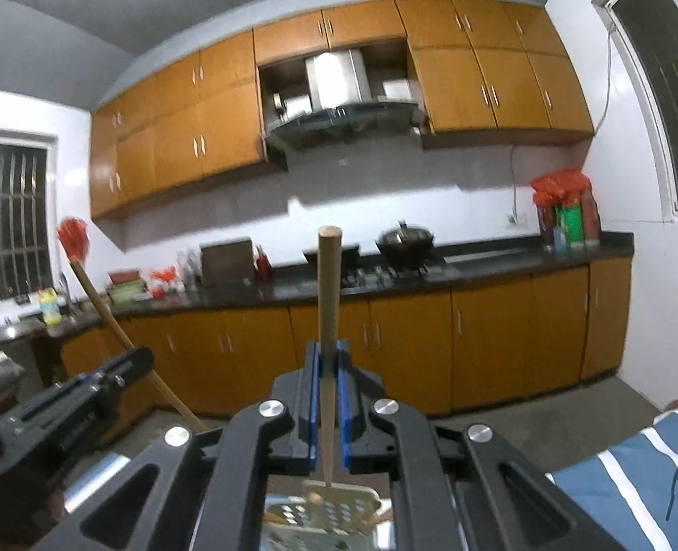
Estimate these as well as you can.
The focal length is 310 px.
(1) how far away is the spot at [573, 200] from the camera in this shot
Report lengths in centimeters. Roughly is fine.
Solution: 139 cm
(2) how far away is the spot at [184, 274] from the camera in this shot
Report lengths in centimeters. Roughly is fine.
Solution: 200 cm
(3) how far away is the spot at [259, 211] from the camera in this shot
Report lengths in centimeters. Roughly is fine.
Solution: 197 cm
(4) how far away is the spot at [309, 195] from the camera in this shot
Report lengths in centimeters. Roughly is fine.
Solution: 190 cm
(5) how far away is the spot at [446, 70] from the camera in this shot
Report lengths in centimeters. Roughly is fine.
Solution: 131 cm
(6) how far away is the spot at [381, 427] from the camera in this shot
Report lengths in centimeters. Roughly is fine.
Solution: 7 cm
